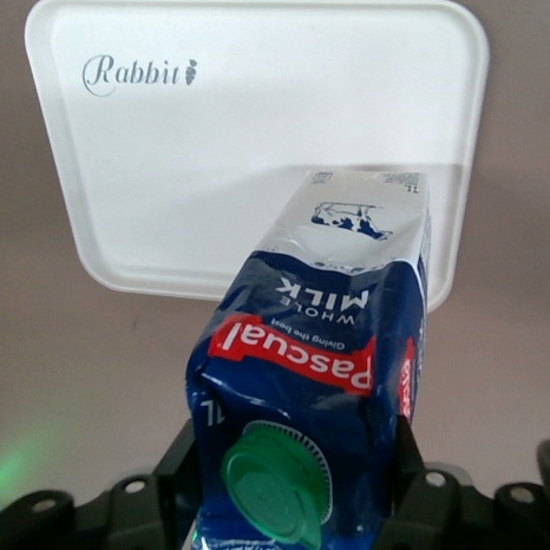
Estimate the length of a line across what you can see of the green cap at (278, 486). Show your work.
Physical size: about 3.2 cm
Endpoints: (236, 443), (320, 528)
Apparent size = sqrt((320 - 236)^2 + (528 - 443)^2) = 120 px
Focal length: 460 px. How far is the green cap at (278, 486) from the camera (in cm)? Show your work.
Distance from the camera = focal length * physical size / apparent size = 460 * 3.2 / 120 = 12.3 cm
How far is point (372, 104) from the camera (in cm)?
29.0
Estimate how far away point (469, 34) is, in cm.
26.6
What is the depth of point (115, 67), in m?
0.304
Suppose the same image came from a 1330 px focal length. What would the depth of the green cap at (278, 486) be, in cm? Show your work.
Distance from the camera = focal length * physical size / apparent size = 1330 * 3.2 / 120 = 35.5 cm
